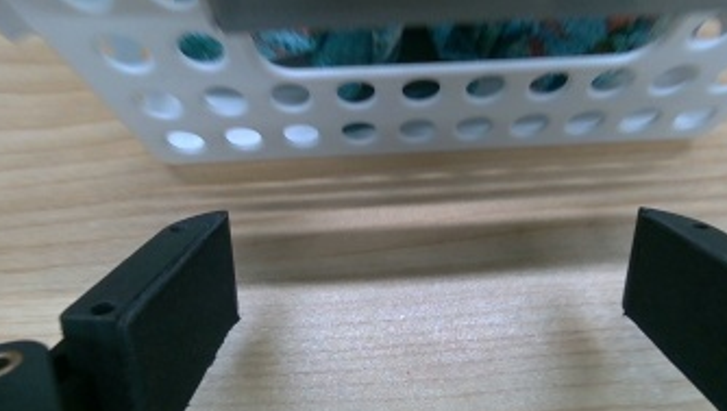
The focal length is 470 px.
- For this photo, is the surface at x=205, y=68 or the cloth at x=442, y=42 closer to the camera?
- The surface at x=205, y=68
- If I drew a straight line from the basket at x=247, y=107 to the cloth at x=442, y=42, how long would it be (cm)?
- 5.0cm
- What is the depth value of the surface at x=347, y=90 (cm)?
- 10.3cm
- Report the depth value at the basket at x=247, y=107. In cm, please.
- 10.4cm
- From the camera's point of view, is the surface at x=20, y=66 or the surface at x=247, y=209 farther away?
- The surface at x=20, y=66
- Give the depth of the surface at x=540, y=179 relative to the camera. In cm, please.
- 12.6cm
